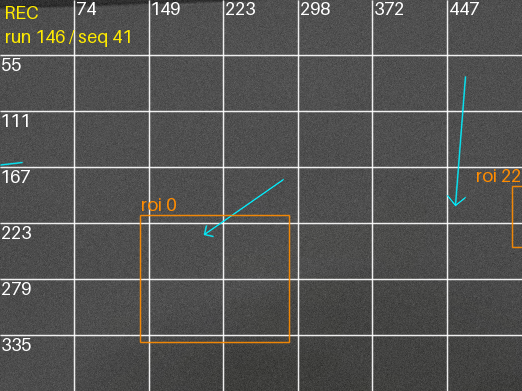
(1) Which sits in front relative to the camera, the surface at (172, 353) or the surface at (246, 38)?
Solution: the surface at (172, 353)
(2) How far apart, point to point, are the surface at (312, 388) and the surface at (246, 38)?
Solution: around 15.1 cm
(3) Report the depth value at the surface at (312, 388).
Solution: around 31.5 cm
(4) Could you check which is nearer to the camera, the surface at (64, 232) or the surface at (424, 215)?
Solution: the surface at (64, 232)
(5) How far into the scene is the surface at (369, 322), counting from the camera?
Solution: around 34.1 cm
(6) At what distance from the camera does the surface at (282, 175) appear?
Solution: around 35.9 cm
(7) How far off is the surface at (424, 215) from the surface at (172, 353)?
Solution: around 13.4 cm
